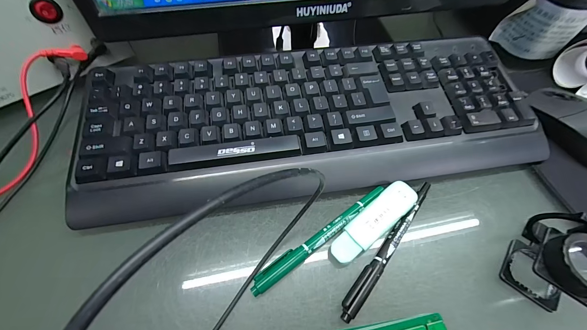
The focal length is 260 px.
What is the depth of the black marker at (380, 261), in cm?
21.3
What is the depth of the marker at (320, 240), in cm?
21.5
